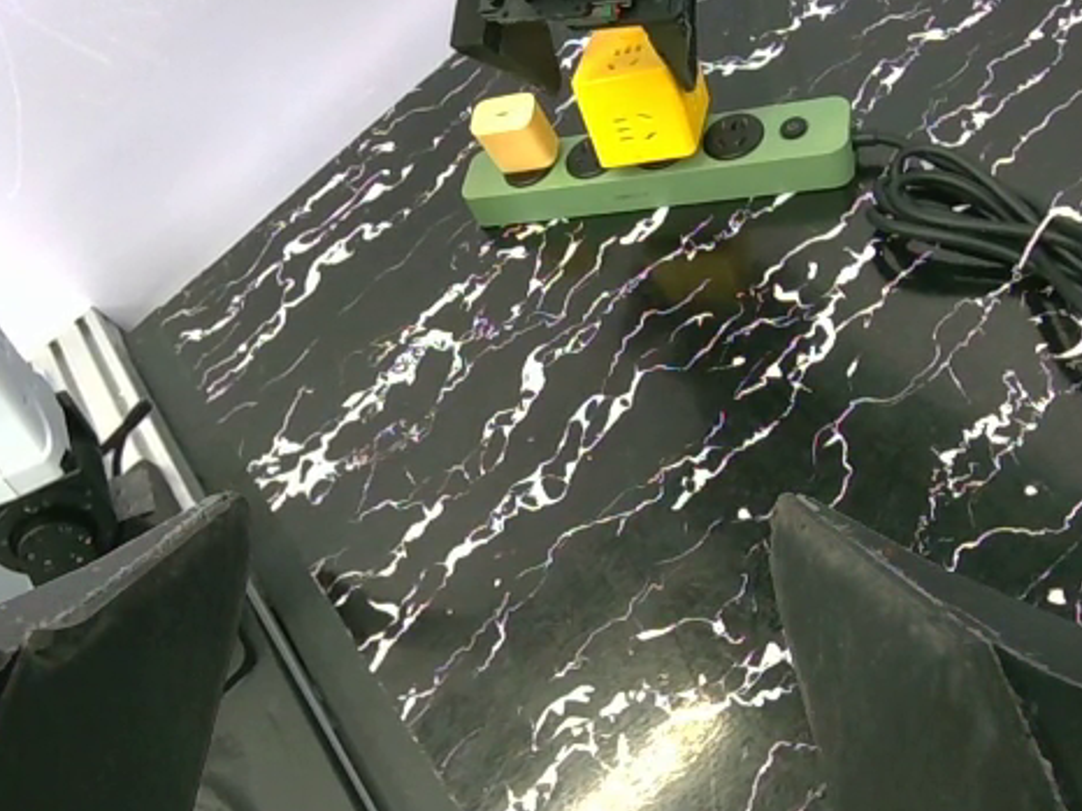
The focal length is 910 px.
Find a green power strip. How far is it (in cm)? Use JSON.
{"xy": [783, 147], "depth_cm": 52.0}
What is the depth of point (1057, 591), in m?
0.374
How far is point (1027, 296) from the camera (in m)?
0.446
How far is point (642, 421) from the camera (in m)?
0.498
